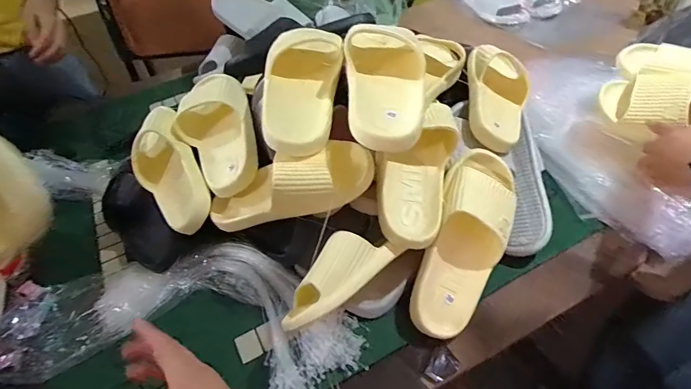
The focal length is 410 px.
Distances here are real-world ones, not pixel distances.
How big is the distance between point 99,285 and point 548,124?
0.792 m

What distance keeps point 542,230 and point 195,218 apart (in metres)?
0.484

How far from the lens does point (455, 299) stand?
525 mm

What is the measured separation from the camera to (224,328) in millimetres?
563

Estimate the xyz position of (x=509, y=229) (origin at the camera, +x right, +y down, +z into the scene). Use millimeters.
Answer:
(213, 45, 530)

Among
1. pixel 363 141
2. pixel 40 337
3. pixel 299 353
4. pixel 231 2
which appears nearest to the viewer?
pixel 363 141

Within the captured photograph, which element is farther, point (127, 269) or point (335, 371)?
point (127, 269)

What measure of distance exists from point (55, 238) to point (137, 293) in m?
0.217

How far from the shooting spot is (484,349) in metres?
0.519

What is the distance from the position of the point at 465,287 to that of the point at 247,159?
0.339m

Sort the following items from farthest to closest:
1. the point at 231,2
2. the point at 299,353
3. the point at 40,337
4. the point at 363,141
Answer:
the point at 231,2 > the point at 40,337 > the point at 299,353 > the point at 363,141

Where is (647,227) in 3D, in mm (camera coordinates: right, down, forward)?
(447, 48, 602)

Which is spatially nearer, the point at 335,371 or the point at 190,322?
the point at 335,371

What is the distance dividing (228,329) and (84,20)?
1.355m

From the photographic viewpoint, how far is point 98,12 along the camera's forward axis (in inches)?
60.18

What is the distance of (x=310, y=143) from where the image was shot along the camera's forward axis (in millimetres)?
506

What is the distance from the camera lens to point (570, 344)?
1060 mm

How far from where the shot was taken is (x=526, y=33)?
1048 millimetres

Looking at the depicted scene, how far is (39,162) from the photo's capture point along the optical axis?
78.0cm

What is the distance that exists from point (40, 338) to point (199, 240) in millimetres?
247

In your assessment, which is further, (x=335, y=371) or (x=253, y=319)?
(x=253, y=319)

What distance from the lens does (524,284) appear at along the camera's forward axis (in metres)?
0.564

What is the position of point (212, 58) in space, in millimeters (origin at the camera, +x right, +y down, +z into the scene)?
(-302, -308, 923)
